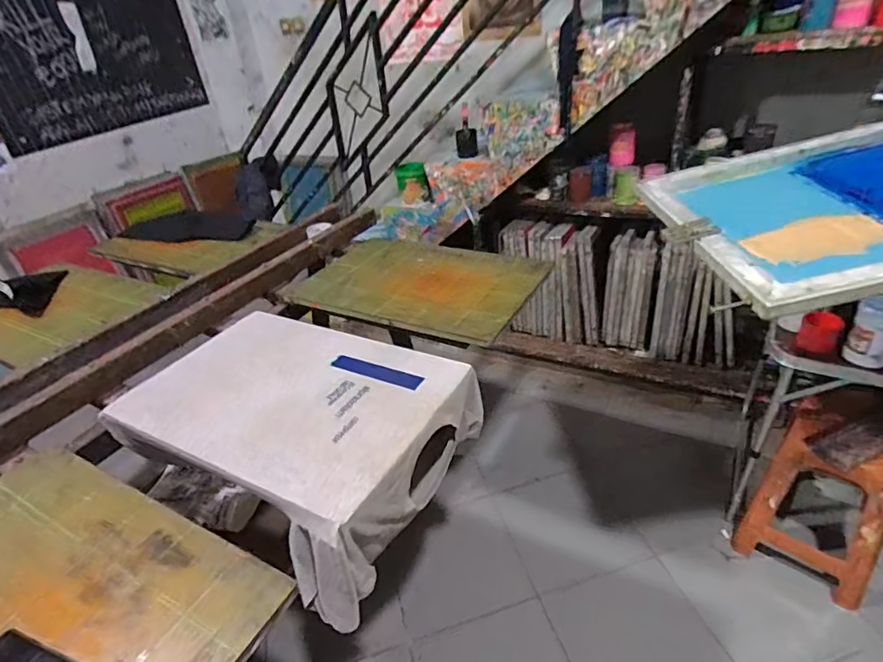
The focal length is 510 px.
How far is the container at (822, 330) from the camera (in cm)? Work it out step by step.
Opposite edges: (796, 333), (842, 333)
True size ≈ 11.4 cm
Size in pixels = 842 - 796 = 46 px
Depth = focal length · true size / size in pixels = 510 · 11.4 / 46 = 126.4 cm
